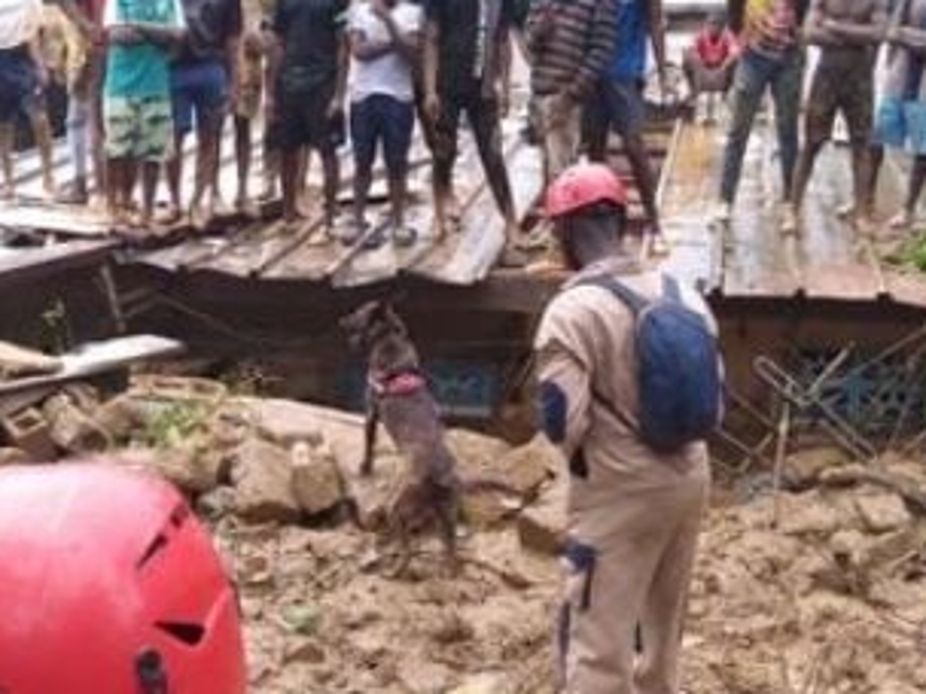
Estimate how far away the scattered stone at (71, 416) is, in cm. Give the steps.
Opposite edges: (70, 386), (85, 454)
Physical size ≈ 30.2 cm
Size in pixels = sqrt((85 - 70)^2 + (454 - 386)^2) = 70 px
Focal length ≈ 1580 px
Depth = focal length * physical size / size in pixels = 1580 * 30.2 / 70 = 681.7 cm
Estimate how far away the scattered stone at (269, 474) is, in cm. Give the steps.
Opposite edges: (259, 437), (259, 522)
Physical size ≈ 34.4 cm
Size in pixels = 522 - 437 = 85 px
Depth = focal length * physical size / size in pixels = 1580 * 34.4 / 85 = 639.4 cm
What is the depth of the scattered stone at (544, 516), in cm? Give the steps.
Opposite edges: (552, 479), (552, 554)
Physical size ≈ 29.6 cm
Size in pixels = 554 - 479 = 75 px
Depth = focal length * physical size / size in pixels = 1580 * 29.6 / 75 = 623.6 cm
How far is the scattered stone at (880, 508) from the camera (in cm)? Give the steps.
Opposite edges: (852, 512), (909, 512)
Physical size ≈ 23.6 cm
Size in pixels = 909 - 852 = 57 px
Depth = focal length * physical size / size in pixels = 1580 * 23.6 / 57 = 654.2 cm
